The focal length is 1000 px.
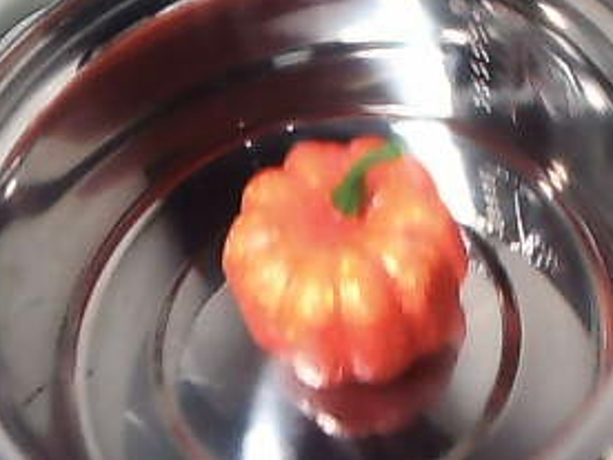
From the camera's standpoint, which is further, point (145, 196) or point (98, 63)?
point (145, 196)

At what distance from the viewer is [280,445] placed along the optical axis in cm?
34.1

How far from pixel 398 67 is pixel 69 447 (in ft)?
0.574

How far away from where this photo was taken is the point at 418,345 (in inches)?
12.47

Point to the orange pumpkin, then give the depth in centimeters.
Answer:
(343, 263), 30.9 centimeters

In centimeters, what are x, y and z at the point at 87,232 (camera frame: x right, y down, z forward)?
(-8.0, 0.1, 36.2)

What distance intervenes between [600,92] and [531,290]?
0.074 meters

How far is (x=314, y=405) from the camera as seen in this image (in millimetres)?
346

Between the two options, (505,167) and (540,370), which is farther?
(505,167)

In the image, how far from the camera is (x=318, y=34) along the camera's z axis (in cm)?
36.3

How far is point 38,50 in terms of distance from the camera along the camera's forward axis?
331mm

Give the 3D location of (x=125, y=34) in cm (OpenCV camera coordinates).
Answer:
(-6.2, -6.7, 34.4)

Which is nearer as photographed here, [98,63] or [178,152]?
[98,63]

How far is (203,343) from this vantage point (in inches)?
14.56

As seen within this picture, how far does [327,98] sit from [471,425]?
13.1cm

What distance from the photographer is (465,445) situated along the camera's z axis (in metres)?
0.327

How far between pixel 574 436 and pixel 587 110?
0.122m

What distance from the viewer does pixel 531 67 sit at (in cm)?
33.5
